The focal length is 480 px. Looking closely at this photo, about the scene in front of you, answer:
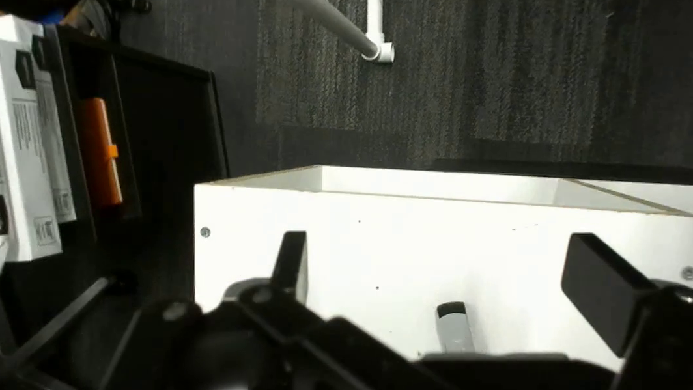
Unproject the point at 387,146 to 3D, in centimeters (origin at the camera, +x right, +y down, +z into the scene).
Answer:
(9.2, -11.0, 108.5)

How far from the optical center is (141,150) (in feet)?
2.78

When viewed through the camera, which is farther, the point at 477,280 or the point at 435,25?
the point at 435,25

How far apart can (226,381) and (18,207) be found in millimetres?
612

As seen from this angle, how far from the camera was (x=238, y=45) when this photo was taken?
1.13 m

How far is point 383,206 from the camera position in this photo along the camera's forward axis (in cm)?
29.6

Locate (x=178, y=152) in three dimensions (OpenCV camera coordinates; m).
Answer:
(-0.343, -0.087, 0.983)

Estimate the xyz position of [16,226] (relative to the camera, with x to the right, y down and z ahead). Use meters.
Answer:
(-0.407, 0.040, 0.594)

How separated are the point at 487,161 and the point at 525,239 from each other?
0.78m

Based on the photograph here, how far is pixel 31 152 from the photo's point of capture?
0.62 m

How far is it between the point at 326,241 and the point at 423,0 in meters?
0.87

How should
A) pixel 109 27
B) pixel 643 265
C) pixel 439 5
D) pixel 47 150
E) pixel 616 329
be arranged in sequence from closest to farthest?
pixel 616 329
pixel 643 265
pixel 47 150
pixel 439 5
pixel 109 27

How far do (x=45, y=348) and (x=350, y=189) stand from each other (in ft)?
3.31

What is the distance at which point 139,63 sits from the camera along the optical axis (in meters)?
0.87

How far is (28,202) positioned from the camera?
23.89 inches

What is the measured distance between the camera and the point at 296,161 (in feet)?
3.72

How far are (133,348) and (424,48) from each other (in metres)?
1.03

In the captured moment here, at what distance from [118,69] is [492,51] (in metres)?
0.73

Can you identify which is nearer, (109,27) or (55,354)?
(109,27)

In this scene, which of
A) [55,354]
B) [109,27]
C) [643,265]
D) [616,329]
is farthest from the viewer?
[55,354]

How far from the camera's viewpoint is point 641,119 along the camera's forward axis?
3.184ft

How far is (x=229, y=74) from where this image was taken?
114.7cm

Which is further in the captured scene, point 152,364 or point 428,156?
point 428,156
